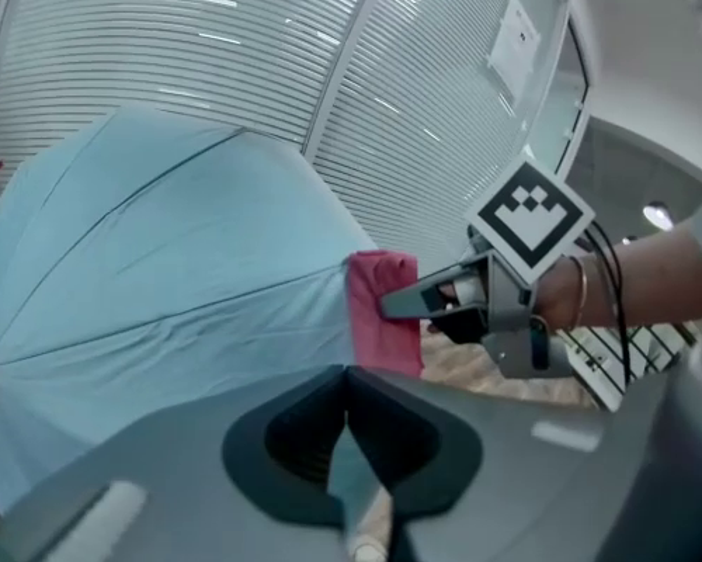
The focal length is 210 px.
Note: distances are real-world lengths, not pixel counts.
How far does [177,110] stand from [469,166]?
3.848 ft

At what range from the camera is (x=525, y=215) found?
10.7 cm

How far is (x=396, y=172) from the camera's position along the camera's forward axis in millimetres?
743

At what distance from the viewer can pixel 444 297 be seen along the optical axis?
0.166 metres

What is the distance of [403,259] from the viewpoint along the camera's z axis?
208mm

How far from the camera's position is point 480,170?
36.46 inches

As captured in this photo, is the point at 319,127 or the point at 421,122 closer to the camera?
the point at 319,127

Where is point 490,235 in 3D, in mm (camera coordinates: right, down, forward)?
(90, -28, 121)

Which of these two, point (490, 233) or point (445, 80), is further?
point (445, 80)

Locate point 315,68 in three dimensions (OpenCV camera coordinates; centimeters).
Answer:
(-9.2, -59.0, 41.6)

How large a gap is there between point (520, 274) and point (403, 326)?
0.122 meters

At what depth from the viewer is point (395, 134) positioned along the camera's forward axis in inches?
25.18

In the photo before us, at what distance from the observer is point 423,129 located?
66.6 centimetres

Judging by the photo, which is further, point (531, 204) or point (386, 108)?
point (386, 108)

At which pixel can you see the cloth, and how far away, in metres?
(385, 343), 0.203 metres

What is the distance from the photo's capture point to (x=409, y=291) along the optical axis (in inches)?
7.09

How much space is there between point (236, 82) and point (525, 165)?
65.5 cm

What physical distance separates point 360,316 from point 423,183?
2.706ft

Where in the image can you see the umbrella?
(166,266)
